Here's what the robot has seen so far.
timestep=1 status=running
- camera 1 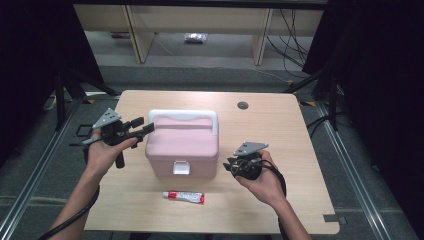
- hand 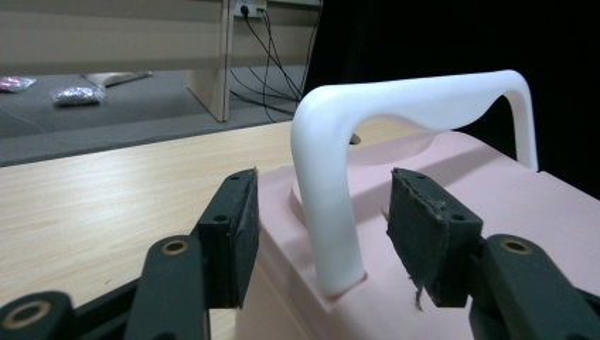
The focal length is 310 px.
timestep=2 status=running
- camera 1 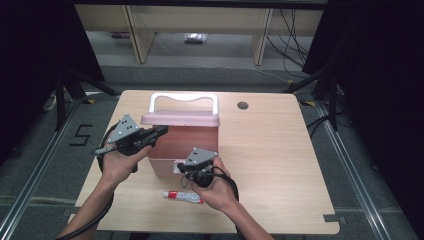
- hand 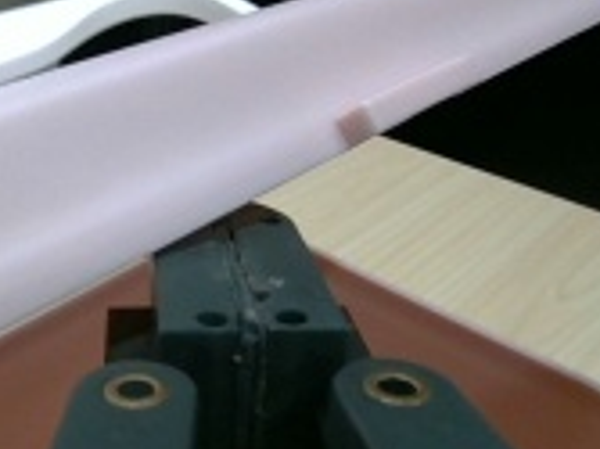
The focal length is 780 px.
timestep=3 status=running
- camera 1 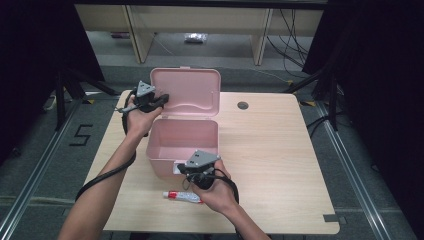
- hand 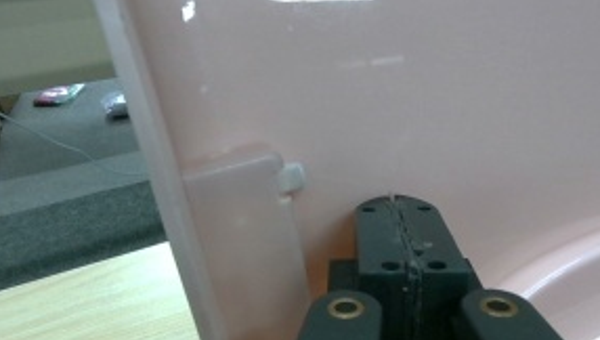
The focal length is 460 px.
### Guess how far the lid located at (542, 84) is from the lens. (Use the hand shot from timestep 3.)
About 0.15 metres.

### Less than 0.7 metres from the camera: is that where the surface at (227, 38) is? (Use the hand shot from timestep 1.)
No.

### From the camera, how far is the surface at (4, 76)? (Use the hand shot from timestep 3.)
1.33 metres or so.

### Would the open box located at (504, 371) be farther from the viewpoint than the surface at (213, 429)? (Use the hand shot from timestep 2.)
Yes.

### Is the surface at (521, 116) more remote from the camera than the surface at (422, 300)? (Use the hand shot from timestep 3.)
Yes.

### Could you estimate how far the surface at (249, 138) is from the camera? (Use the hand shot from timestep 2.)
Looks like 0.11 metres.

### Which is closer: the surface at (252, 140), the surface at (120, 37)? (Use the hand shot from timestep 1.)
It's the surface at (252, 140).

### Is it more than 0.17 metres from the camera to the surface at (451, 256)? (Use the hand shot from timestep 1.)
No.

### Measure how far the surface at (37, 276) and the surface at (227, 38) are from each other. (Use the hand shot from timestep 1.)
The distance is about 1.45 metres.

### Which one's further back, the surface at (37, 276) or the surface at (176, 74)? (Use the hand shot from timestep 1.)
the surface at (176, 74)

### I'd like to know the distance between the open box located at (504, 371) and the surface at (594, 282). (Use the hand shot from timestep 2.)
roughly 0.29 metres

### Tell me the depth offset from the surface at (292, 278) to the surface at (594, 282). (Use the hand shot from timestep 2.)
0.43 metres, approximately.

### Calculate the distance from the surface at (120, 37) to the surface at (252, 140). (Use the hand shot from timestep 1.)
About 1.16 metres.

